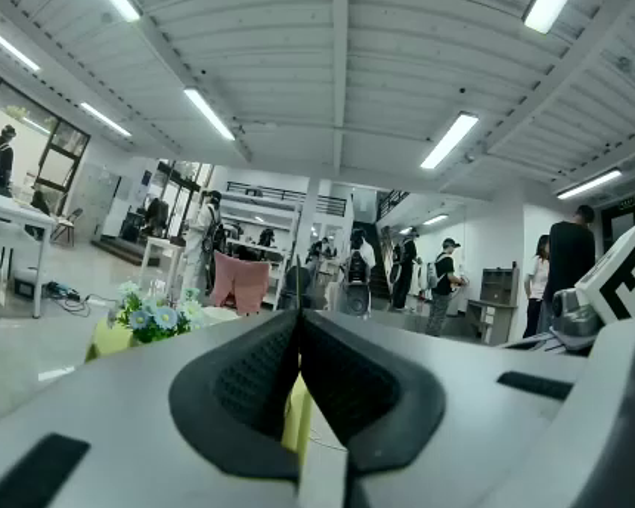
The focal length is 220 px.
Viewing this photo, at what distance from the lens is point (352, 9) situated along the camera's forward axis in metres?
1.155

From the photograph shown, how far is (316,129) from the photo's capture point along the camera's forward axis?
3.213 metres

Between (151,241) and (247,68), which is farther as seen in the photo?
(151,241)

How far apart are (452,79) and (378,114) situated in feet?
3.534

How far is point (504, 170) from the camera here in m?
3.258

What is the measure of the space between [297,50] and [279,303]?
146.15 inches

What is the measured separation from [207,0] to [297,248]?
13.128 feet

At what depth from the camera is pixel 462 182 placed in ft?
13.517

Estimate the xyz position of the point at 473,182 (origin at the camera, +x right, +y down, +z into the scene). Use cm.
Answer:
(325.4, -132.2, 400.5)

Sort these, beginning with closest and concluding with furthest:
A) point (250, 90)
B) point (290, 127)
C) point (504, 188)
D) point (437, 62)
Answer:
1. point (437, 62)
2. point (250, 90)
3. point (290, 127)
4. point (504, 188)

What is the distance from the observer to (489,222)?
14.120ft

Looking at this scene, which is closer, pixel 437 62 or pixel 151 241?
pixel 437 62

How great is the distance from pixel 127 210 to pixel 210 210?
3.635 meters

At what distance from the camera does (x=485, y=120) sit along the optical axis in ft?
7.218

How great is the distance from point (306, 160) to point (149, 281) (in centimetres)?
390.8

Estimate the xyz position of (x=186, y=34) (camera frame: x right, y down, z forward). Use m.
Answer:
(-1.406, -2.306, 1.424)

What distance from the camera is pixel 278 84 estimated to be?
2.274 meters

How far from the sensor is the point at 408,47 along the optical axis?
146.9 cm

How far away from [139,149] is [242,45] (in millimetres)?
4161

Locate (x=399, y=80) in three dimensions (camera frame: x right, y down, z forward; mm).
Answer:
(957, -1839, 1917)

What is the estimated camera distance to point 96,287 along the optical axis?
217.2 cm

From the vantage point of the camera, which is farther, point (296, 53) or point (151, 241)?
point (151, 241)

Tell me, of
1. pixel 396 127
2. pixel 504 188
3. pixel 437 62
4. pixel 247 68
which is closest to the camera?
pixel 437 62
